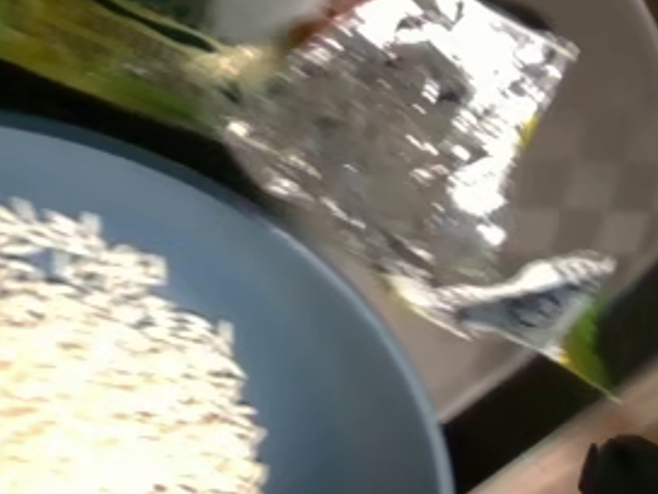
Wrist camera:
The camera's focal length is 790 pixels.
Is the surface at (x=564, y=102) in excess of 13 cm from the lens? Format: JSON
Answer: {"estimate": true}
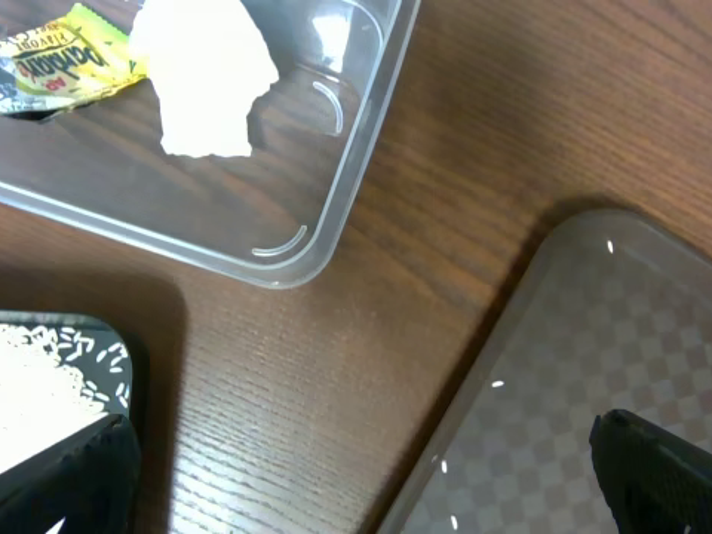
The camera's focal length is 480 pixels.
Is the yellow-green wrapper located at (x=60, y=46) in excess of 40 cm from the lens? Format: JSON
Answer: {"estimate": false}
